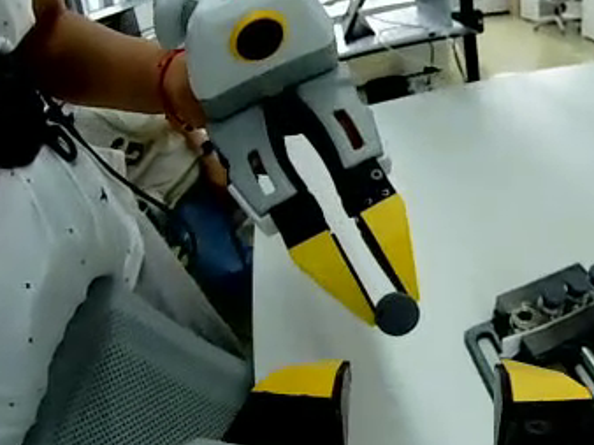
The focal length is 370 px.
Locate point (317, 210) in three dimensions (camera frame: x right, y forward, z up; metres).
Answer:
(0.009, 0.172, 0.006)

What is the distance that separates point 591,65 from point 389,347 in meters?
0.776

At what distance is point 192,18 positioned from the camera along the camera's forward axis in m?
0.143

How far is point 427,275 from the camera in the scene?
1.114 ft

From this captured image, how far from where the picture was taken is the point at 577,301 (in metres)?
0.206

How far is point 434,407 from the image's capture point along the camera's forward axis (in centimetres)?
24.4

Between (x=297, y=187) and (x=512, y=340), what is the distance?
17.8 centimetres

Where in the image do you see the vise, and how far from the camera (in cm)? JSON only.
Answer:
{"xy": [580, 347], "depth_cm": 19.4}

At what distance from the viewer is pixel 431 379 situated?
262 mm

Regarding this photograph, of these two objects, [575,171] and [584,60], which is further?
[584,60]

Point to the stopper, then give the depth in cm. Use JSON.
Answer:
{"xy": [396, 313], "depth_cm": 14.6}

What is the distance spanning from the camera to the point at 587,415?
5.7 centimetres

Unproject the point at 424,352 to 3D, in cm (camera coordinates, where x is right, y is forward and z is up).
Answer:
(9.8, 28.1, -10.9)

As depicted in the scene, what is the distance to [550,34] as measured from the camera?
9.471 ft

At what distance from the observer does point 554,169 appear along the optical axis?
1.259 ft

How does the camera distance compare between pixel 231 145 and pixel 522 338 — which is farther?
pixel 522 338

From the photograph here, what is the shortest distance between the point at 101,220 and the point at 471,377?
0.997 ft

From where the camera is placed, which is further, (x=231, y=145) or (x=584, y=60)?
(x=584, y=60)

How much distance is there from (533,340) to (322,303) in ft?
0.652
